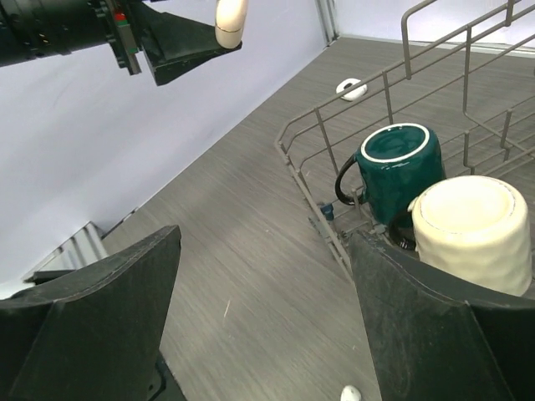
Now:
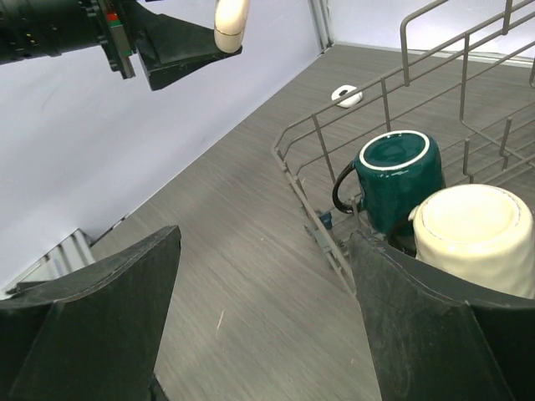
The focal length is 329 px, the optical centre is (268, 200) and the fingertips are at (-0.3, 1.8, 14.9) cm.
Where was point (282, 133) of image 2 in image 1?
[286, 126]
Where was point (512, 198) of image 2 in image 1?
[508, 188]
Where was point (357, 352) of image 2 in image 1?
[358, 339]
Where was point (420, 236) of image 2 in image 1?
[418, 227]
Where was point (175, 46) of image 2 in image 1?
[178, 43]
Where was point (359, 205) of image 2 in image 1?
[361, 197]
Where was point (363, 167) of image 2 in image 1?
[364, 160]
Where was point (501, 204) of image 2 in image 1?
[497, 194]
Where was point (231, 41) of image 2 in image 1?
[231, 37]
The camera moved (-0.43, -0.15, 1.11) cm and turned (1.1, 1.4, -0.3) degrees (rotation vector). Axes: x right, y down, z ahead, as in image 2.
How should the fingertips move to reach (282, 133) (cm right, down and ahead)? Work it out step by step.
Match in image 1: (286, 126)
Lens distortion: small
Without the rotation = (286, 126) rotated by (-1.1, -1.4, 0.3) degrees = (278, 133)
Parallax in x = 278 - 282 = -4 px, too small to triangulate
Depth ~ 36.0 cm
Right of the camera = (x - centre x) * depth / focal length = (282 - 268) * 36.0 / 329 = 1.5 cm
Down from the camera = (y - centre y) * depth / focal length = (133 - 200) * 36.0 / 329 = -7.3 cm
Offset = (right, down, depth) - fingertips = (1.5, -7.3, 36.0) - (-0.3, 1.8, 14.9) = (1.8, -9.1, 21.1) cm
Would the fingertips close on that exact spot? no
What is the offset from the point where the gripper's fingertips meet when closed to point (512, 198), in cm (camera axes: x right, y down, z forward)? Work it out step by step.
Match in image 1: (508, 188)
Lens distortion: small
Without the rotation = (508, 188) rotated by (-1.1, -1.4, 0.3) degrees = (496, 196)
Parallax in x = 496 - 512 = -16 px
Pixels from centre = 496 - 268 = 228 px
Depth = (focal length * move right - pixels from centre * move ahead) / parallax = (329 * (-0.43) - 228 * 1.11) / (-16) = (-141.47 - 253.08) / (-16) = -394.55 / (-16) = 24.7 cm
Right of the camera ~ 18.6 cm
Down from the camera ~ -0.1 cm
Offset = (right, down, depth) - fingertips = (18.6, -0.1, 24.7) - (-0.3, 1.8, 14.9) = (18.9, -1.9, 9.8) cm
Would the fingertips close on that exact spot? no
